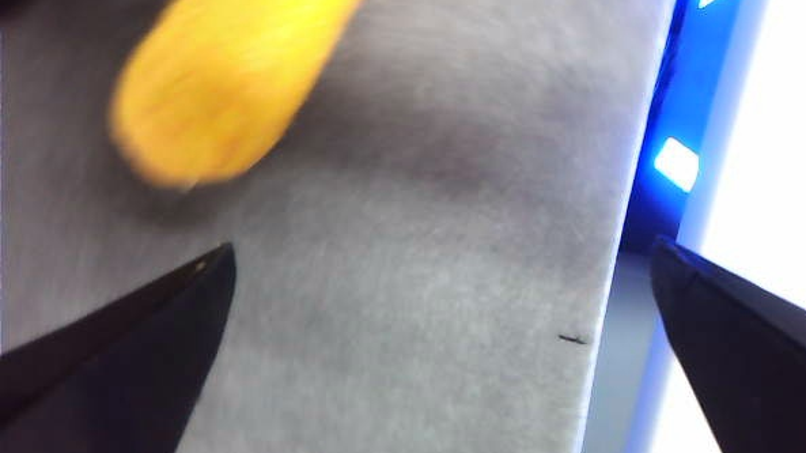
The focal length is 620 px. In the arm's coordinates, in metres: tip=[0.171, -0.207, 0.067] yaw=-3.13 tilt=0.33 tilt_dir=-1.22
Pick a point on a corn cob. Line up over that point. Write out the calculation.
Corn cob: pixel (272, 2)
Spot straight below the gripper: (467, 214)
Error right in the image ≈ -0.047 m
Error up in the image ≈ 0.061 m
Image right, in the arm's axes = (cos(yaw), sin(yaw)) = (cos(-3.13), sin(-3.13)) = (-1.000, -0.012)
Image up, in the arm's axes = (-sin(yaw), cos(yaw)) = (0.012, -1.000)
Move = error right × image right + error up × image up = -0.047 × (-1.000, -0.012) + 0.061 × (0.012, -1.000) = (0.048, -0.060) m
New position = tip + move = (0.171, -0.207) + (0.048, -0.060) = (0.219, -0.267) m
Distance to move = √(0.048² + (-0.060)²) = 0.077 m
Lined up already (within 0.02 m)? 0.077 ≥ 0.02, so no
